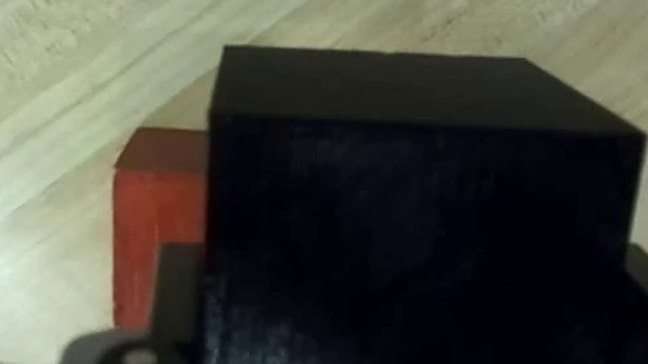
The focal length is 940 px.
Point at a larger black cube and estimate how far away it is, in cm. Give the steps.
Pixel: (424, 175)
Edge pixels: (204, 264), (613, 285)
Apparent size = √((613 − 204)² + (285 − 264)²) = 410 px
True size ≈ 6.3 cm
Distance from the camera = focal length × true size ÷ apparent size = 940 × 6.3 ÷ 410 = 14.4 cm
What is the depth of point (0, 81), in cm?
30.8
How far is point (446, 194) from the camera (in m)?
0.142
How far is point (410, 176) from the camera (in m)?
0.142
